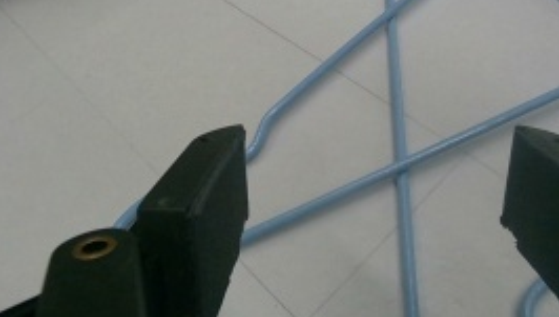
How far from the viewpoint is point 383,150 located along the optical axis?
7.34 inches

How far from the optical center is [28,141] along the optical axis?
224 mm

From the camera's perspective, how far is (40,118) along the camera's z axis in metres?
0.23

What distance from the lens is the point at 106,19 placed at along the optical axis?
26.9 cm

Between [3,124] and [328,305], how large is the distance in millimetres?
179

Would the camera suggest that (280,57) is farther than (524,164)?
Yes

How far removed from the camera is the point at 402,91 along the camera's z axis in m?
0.20

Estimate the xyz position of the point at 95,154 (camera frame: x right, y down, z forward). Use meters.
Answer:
(-0.080, -0.002, 0.213)

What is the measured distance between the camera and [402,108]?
0.642 ft

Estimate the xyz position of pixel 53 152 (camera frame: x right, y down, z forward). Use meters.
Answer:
(-0.100, -0.003, 0.218)

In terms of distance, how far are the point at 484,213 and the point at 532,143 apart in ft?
0.28

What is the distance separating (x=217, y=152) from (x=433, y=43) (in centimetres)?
16.4

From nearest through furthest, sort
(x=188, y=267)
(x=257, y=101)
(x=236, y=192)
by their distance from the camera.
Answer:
(x=188, y=267)
(x=236, y=192)
(x=257, y=101)

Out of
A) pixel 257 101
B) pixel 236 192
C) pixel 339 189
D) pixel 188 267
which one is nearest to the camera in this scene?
pixel 188 267

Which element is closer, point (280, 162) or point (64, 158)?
point (280, 162)

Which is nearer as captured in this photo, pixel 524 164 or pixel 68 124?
pixel 524 164

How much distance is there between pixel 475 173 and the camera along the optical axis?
172mm

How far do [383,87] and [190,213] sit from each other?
6.06 inches

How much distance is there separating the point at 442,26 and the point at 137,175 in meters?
0.16

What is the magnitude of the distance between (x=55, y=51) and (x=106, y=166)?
9.3cm

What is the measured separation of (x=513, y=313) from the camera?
0.14 meters

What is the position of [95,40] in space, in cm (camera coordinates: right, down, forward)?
(-9.9, -6.5, 25.9)

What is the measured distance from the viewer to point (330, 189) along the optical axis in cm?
18.1
